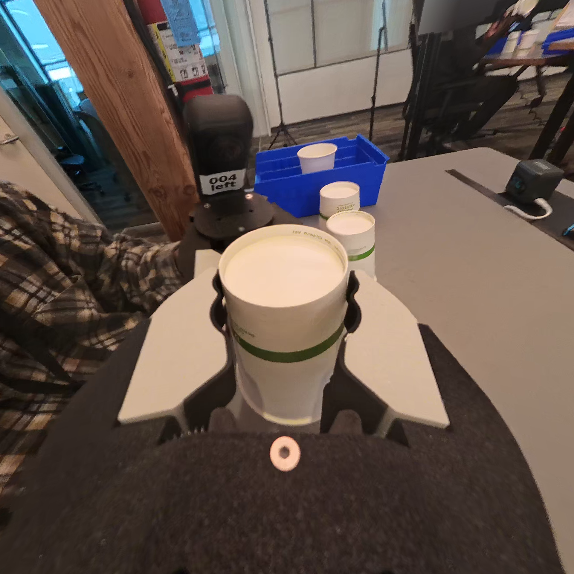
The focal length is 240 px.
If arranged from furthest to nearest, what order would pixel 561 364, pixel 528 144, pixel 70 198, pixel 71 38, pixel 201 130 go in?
pixel 528 144, pixel 70 198, pixel 71 38, pixel 561 364, pixel 201 130

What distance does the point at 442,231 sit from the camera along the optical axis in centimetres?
46.0

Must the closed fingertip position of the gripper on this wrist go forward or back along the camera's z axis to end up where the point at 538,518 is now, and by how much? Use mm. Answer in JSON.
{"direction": "back", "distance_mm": 99}

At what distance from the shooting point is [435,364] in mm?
74

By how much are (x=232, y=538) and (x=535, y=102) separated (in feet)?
17.056

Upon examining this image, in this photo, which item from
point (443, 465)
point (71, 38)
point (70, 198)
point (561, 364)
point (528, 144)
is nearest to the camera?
point (443, 465)

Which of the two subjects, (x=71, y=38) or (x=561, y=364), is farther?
(x=71, y=38)

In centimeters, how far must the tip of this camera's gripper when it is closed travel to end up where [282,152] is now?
61.6

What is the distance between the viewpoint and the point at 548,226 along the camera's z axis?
42.6 centimetres

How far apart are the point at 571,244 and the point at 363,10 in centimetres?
530.8

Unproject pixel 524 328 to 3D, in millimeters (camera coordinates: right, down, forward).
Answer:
(295, 51, 299)

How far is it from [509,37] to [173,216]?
289.2 centimetres

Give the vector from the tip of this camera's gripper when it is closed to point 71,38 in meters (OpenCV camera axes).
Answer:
(-0.462, -0.525, 0.374)

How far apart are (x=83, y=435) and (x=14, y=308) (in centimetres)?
33.8

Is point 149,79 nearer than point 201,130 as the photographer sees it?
No

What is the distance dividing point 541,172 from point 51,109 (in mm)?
5185

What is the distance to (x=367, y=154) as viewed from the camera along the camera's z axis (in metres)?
0.588

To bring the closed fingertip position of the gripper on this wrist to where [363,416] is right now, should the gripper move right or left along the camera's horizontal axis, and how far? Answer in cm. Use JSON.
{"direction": "right", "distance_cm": 2.2}

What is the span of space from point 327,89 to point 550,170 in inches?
195.03

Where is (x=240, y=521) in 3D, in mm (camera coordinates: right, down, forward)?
(-8, 39, 40)

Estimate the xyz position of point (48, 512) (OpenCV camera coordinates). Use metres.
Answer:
(-0.044, 0.041, 0.044)

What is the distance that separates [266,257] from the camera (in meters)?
0.124

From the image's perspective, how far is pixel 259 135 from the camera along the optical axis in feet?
14.423

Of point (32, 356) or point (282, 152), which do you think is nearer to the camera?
point (32, 356)

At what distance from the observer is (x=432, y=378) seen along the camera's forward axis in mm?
69

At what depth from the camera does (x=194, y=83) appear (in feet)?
2.011

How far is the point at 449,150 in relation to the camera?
2.340 metres
